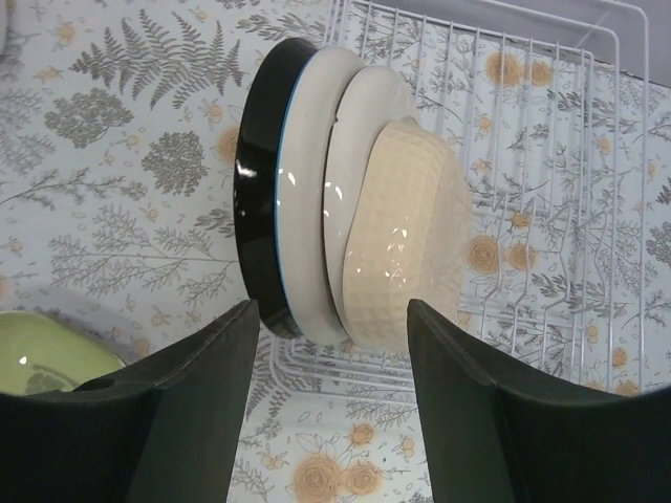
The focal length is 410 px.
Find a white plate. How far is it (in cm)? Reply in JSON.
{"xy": [325, 79], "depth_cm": 22.4}
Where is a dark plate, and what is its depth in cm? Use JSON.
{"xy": [268, 99], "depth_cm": 20.8}
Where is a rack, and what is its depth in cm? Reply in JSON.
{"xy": [543, 330], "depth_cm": 41.0}
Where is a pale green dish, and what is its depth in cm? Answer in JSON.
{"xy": [45, 356], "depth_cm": 33.4}
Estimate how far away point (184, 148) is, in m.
0.385
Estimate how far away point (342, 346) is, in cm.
38.2
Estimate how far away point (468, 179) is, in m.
0.418
